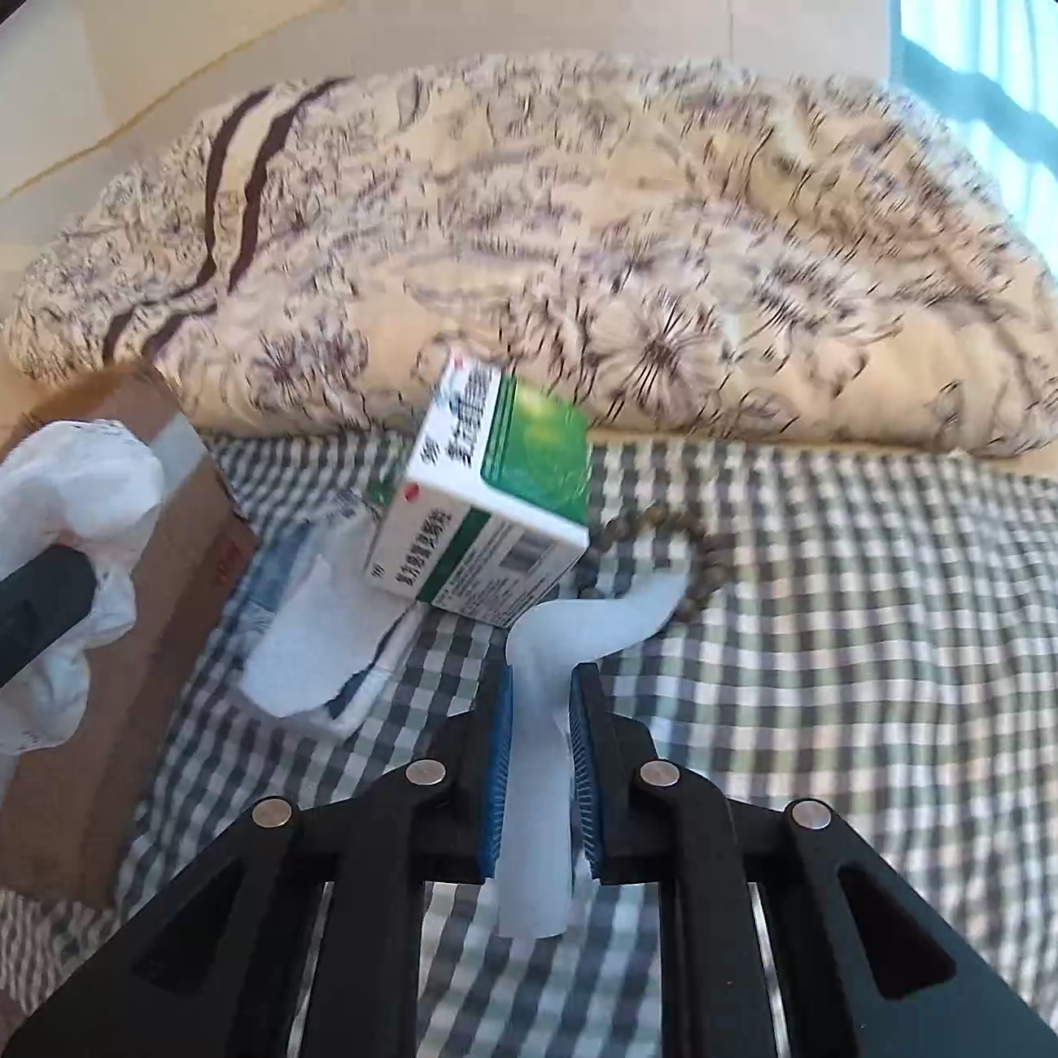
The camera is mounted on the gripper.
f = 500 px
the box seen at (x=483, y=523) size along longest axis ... 11.4 centimeters.
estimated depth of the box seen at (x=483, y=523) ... 18.8 centimeters.
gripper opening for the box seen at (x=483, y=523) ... 7.6 centimeters.
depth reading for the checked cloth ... 18.9 centimeters.
